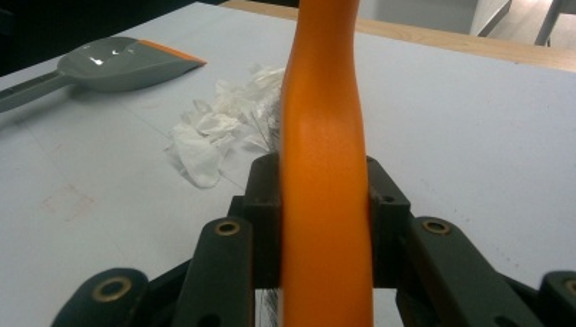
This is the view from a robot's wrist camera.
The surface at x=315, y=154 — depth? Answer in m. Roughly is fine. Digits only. 0.08
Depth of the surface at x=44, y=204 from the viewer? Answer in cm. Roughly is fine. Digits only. 26
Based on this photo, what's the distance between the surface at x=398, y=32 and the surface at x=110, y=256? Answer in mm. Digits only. 468
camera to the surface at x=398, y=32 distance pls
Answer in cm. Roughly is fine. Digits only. 47
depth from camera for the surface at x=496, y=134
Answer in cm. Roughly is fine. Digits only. 26
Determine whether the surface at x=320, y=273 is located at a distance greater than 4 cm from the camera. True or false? true
